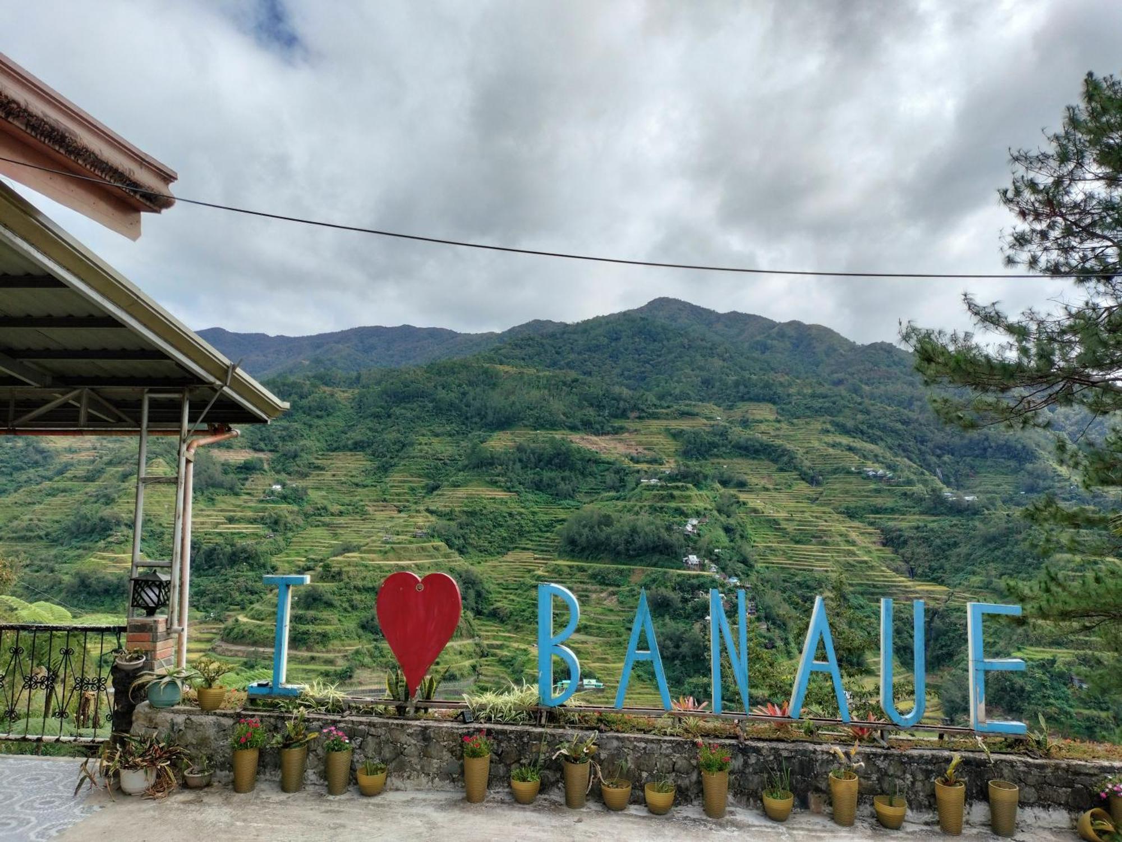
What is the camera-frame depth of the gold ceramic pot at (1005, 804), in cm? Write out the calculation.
Edge pixels: (1003, 780), (1003, 836)
True size parallel to the image plane ~ 34.4 cm
Apparent size = 836 - 780 = 56 px
Focal length ~ 650 px
Distance from the camera = focal length * true size / apparent size = 650 * 34.4 / 56 = 399.3 cm
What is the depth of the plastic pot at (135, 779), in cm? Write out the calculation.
Edge pixels: (119, 780), (155, 780)
True size parallel to the image plane ~ 23.5 cm
Apparent size = 155 - 119 = 36 px
Distance from the camera = focal length * true size / apparent size = 650 * 23.5 / 36 = 424.3 cm
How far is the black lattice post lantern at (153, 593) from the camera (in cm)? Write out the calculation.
Edge pixels: (151, 570), (151, 616)
True size parallel to the image plane ~ 32.3 cm
Apparent size = 616 - 570 = 46 px
Distance from the camera = focal length * true size / apparent size = 650 * 32.3 / 46 = 456.4 cm
